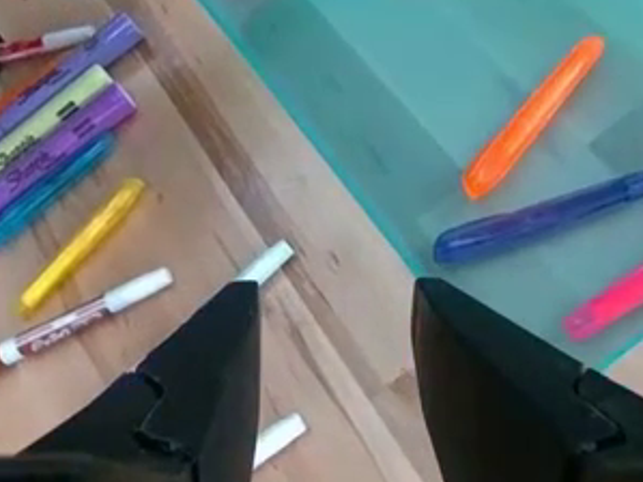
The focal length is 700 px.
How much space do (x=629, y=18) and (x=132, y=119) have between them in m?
0.24

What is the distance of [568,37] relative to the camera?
307mm

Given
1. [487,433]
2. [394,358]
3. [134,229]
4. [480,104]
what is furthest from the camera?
[134,229]

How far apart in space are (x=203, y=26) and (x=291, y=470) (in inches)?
8.93

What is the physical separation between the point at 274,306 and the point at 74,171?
0.433 ft

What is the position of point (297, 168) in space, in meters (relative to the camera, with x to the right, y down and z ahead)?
(-0.011, -0.034, 0.322)

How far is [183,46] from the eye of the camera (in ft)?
1.19

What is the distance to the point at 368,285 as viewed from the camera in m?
0.30

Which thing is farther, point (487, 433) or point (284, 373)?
point (284, 373)

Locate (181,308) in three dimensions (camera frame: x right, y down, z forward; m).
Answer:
(-0.063, 0.030, 0.315)

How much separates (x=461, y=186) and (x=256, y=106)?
10.8 cm

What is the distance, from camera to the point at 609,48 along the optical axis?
300mm

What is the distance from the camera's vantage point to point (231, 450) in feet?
0.26

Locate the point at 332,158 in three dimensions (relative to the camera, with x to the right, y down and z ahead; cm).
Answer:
(0.4, -3.8, 31.8)

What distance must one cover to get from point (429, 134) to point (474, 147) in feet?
0.07

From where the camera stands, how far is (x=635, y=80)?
0.29m

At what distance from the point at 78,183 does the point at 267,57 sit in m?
0.12

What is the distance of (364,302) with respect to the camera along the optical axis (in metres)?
0.29

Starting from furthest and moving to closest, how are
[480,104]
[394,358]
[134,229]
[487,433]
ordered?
1. [134,229]
2. [480,104]
3. [394,358]
4. [487,433]

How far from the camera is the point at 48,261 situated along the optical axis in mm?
342

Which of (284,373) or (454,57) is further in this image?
(454,57)

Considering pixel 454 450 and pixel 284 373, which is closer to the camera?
pixel 454 450

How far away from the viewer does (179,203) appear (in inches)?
13.11
